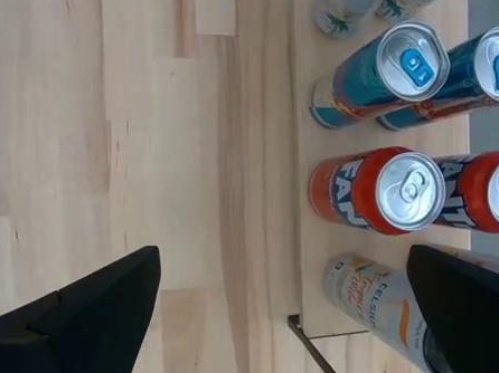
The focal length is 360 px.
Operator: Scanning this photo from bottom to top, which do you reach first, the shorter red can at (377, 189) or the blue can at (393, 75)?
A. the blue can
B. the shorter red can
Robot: B
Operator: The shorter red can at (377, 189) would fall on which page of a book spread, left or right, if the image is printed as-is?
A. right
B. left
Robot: A
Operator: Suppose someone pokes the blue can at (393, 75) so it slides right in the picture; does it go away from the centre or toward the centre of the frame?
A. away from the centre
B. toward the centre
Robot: A
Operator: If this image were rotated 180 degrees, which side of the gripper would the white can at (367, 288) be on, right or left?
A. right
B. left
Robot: B
